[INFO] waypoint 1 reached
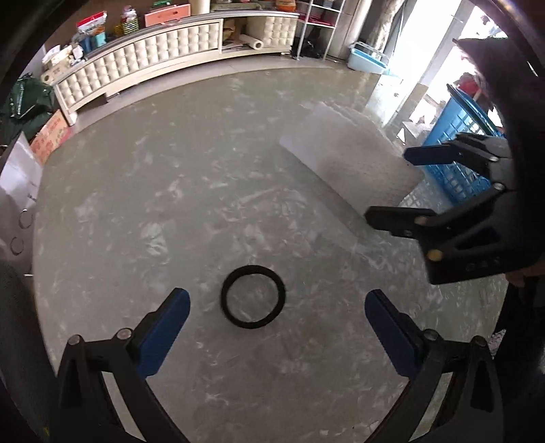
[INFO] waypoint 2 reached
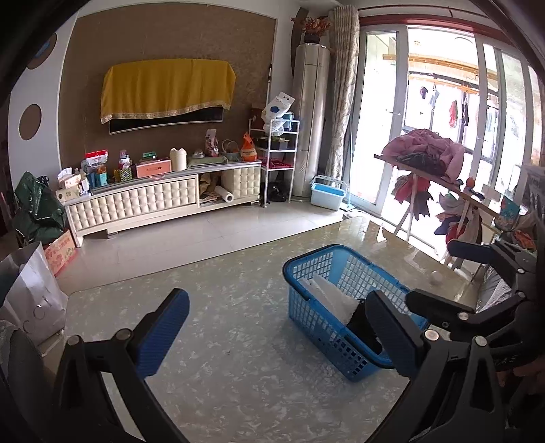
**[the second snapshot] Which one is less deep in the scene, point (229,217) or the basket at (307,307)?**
Going with the basket at (307,307).

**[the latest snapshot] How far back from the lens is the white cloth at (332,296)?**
The white cloth at (332,296) sits about 0.335 meters away.

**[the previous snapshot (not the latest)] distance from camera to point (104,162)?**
Depth: 0.181 meters.

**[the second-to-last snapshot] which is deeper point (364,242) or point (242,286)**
I think point (364,242).

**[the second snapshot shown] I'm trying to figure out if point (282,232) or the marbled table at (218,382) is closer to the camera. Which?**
The marbled table at (218,382) is the nearer one.

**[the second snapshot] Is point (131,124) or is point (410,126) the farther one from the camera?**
I think point (410,126).

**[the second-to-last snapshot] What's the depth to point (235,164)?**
It's roughly 0.202 meters from the lens.

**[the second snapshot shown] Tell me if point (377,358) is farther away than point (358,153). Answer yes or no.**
no

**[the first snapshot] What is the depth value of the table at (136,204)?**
It's roughly 0.168 meters from the lens.

